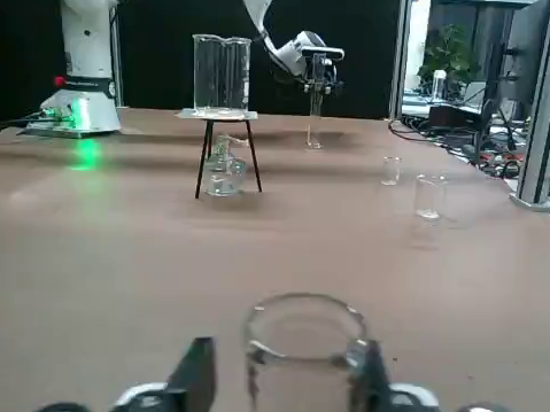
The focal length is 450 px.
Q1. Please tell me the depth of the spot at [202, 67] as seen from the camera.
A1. Approx. 0.690 m.

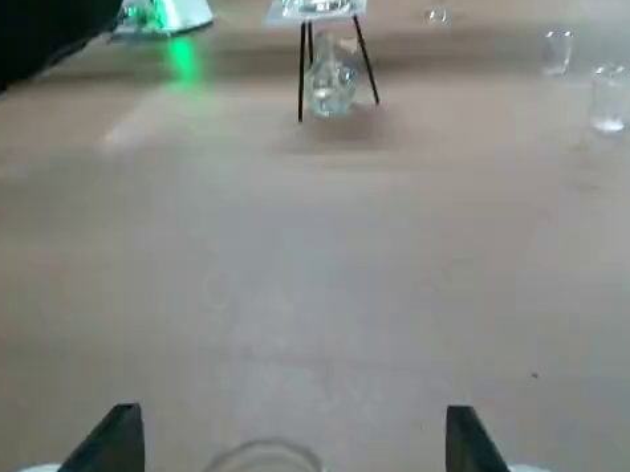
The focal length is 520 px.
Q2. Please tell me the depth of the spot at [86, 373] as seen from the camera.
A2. Approx. 0.360 m.

